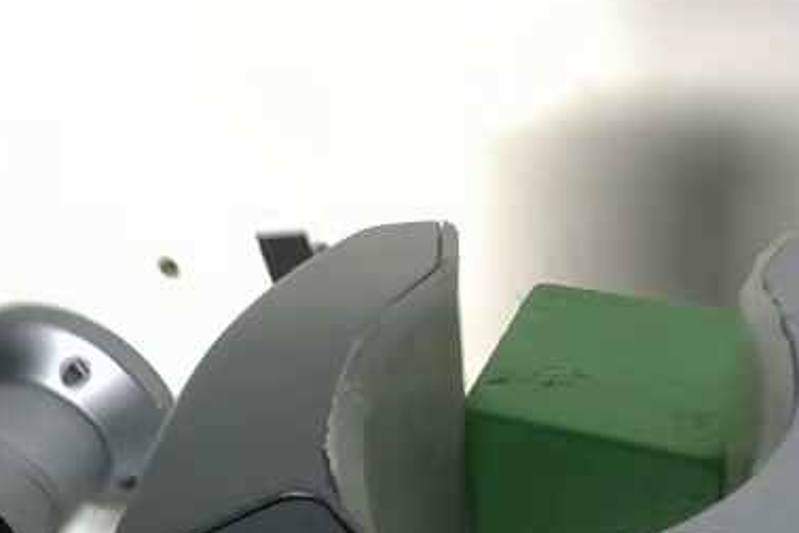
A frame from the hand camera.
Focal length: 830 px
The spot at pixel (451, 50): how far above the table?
0 millimeters.
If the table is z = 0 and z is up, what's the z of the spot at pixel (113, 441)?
20 millimeters.
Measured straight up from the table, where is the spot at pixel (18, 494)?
67 millimeters.
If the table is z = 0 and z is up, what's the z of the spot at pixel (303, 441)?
190 millimeters.
